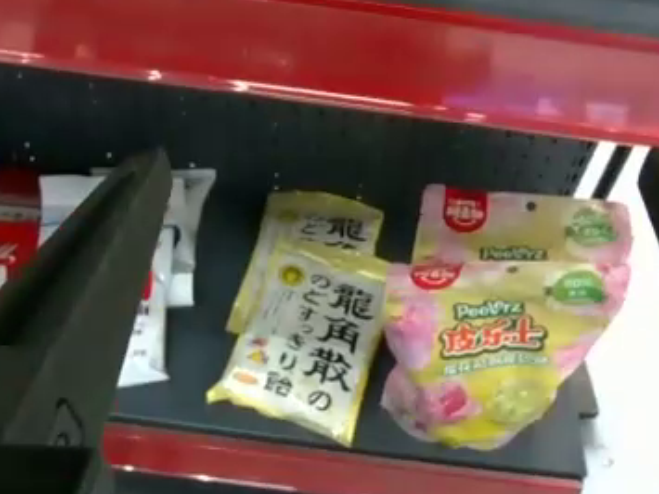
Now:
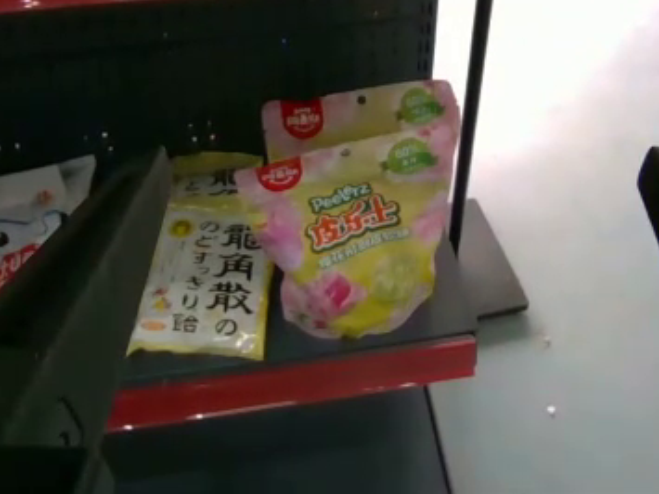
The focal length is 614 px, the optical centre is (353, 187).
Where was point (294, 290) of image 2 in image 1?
[403, 384]
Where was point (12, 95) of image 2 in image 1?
[155, 95]
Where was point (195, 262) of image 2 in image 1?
[300, 318]
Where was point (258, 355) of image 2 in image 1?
[347, 440]
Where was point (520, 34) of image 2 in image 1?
hidden
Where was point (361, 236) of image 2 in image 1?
[494, 352]
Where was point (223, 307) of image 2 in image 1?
[320, 377]
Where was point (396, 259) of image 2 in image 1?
[523, 383]
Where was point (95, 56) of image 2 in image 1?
hidden
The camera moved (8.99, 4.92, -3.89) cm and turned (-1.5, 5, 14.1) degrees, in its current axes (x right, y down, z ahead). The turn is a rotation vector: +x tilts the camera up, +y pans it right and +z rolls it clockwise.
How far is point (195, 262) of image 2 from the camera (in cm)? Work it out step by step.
Match in image 1: (300, 318)
Lens distortion: small
With the camera's turn undone = (300, 318) rotated by (1.5, -5, -14.1) degrees = (278, 318)
Parallax in x = 278 - 195 = 83 px
Pixels from centre = 278 - 353 = -75 px
Depth = (focal length · move right - pixels from centre · move ahead) / parallax = (614 · 8.99 - (-75) · (-3.89)) / 83 = (5519.86 - 291.75) / 83 = 5228.11 / 83 = 63.0 cm
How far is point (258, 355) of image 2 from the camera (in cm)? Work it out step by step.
Match in image 1: (347, 440)
Lens distortion: small
With the camera's turn undone = (347, 440) rotated by (1.5, -5, -14.1) degrees = (354, 422)
Parallax in x = 354 - 258 = 96 px
Pixels from centre = 354 - 353 = 1 px
Depth = (focal length · move right - pixels from centre · move ahead) / parallax = (614 · 8.99 - 1 · (-3.89)) / 96 = (5519.86 - (-3.89)) / 96 = 5523.75 / 96 = 57.5 cm
